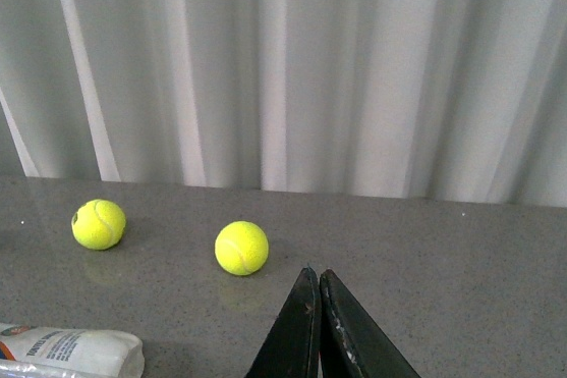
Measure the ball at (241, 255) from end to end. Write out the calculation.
Real size ~ 6.7 cm
Edges: (241, 221), (241, 275)
Size in pixels = 275 - 221 = 54 px
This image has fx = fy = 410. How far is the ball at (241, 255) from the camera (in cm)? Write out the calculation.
Distance from the camera = focal length * real size / size in pixels = 410 * 6.7 / 54 = 50.9 cm
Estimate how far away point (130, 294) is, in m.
0.492
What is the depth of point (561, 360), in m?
0.414
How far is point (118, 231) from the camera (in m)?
0.558
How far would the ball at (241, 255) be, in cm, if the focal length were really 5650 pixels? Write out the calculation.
Distance from the camera = focal length * real size / size in pixels = 5650 * 6.7 / 54 = 701.0 cm
